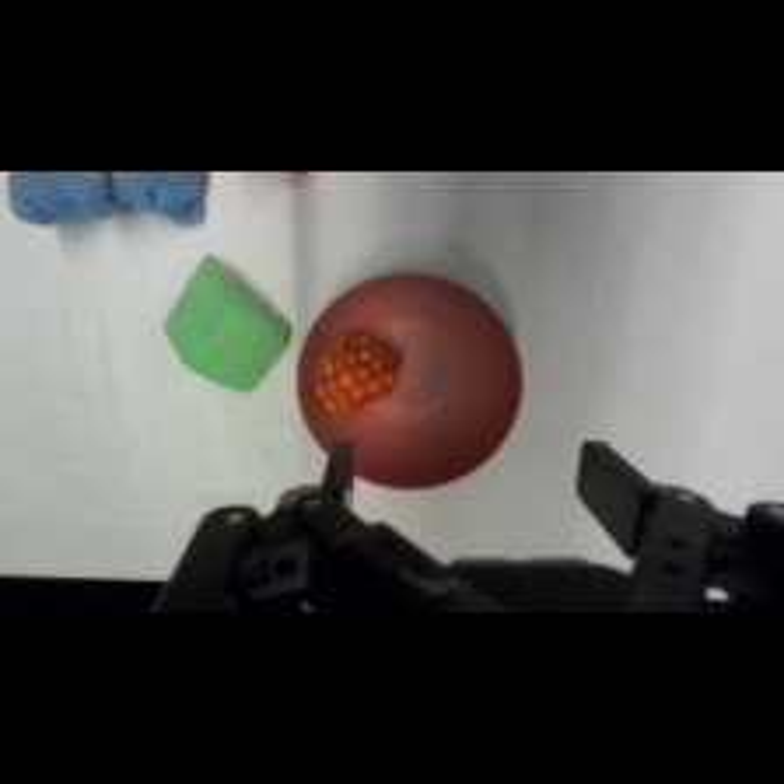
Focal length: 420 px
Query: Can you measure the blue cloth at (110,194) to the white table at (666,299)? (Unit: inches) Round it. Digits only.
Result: 17
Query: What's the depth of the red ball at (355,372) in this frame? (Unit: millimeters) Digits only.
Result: 329
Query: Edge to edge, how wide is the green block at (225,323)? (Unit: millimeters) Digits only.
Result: 94
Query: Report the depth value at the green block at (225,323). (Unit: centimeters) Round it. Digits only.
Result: 34
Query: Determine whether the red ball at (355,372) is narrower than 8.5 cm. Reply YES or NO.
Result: YES
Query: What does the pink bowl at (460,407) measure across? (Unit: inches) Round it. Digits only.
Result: 7
